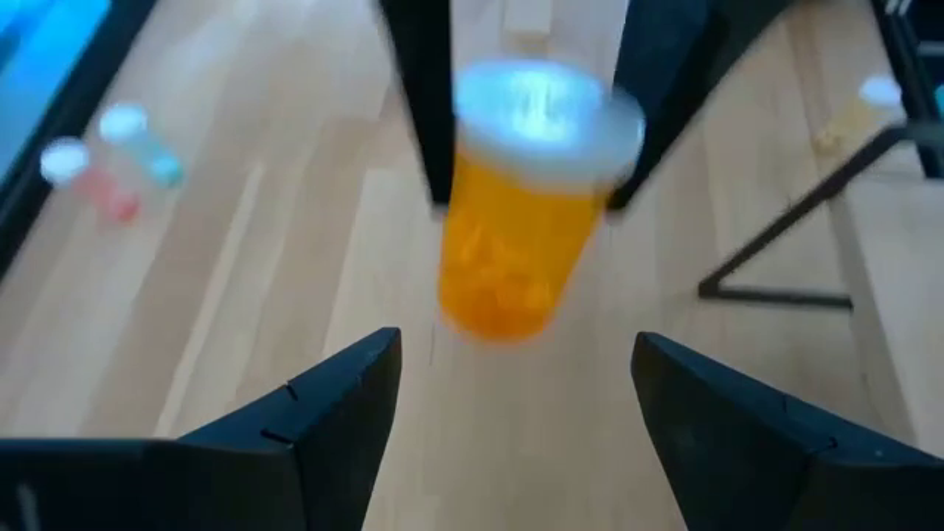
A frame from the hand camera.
If a detector's box slid from the white cap seen at x=64, y=161 onto the orange bottle seen at x=549, y=132 by mistake, did it slide right or left? Right.
In Hebrew reading order, which of the white cap seen at x=64, y=161 or the orange bottle seen at x=549, y=132 would be read last? The white cap.
A robot must accept the correct claim about distance to the camera. Which does it accept: the orange bottle seen at x=549, y=132 is nearer or the white cap seen at x=64, y=161 is nearer? The orange bottle is nearer.
Should the photographer's focus distance for the white cap seen at x=64, y=161 be set farther or nearer compared with that for the orange bottle seen at x=549, y=132? Farther.
